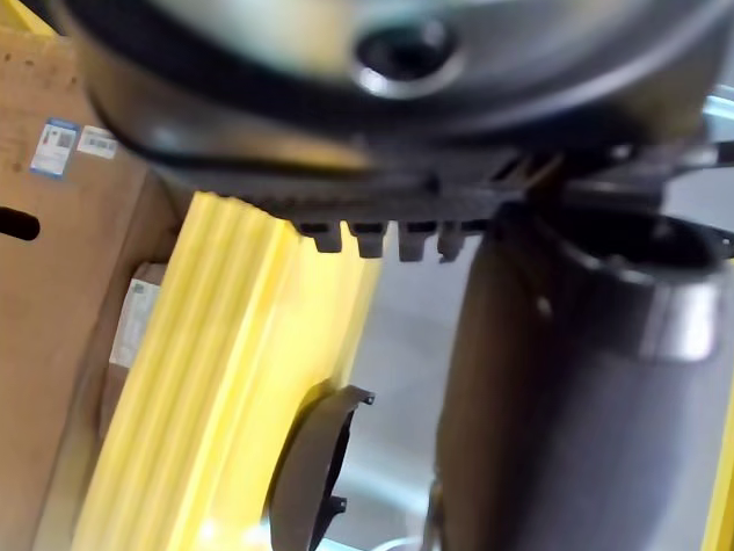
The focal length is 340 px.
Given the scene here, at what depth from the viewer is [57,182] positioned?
41.0 cm

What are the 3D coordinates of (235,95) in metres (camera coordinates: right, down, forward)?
(-0.016, -0.022, 0.045)

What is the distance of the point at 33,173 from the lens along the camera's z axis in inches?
16.24

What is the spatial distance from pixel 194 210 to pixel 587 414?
17.1 centimetres

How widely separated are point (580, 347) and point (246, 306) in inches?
5.58

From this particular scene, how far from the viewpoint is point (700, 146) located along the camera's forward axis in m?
0.051

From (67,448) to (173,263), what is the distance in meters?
0.382

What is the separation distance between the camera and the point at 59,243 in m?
0.401

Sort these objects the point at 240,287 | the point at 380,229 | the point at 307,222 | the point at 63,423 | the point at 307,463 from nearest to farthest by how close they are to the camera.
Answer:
the point at 307,222 < the point at 380,229 < the point at 240,287 < the point at 307,463 < the point at 63,423

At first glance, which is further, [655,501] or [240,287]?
[240,287]

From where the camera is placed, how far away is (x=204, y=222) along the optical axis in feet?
0.539

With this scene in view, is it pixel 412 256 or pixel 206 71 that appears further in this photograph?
pixel 412 256

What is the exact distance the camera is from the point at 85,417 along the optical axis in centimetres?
39.7

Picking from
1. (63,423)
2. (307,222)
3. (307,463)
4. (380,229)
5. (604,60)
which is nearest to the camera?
(604,60)

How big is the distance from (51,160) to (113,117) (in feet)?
1.628

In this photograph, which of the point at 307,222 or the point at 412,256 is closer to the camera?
the point at 307,222

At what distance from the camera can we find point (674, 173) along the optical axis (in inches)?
1.97

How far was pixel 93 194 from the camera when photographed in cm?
40.6

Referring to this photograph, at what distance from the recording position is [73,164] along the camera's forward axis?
411mm

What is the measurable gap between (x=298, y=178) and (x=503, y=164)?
3.1 cm

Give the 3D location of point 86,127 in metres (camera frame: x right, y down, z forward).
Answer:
(-0.318, -0.167, 0.416)

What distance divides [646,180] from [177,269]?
172mm

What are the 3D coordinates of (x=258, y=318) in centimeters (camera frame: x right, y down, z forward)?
(-5.0, 2.1, 16.1)
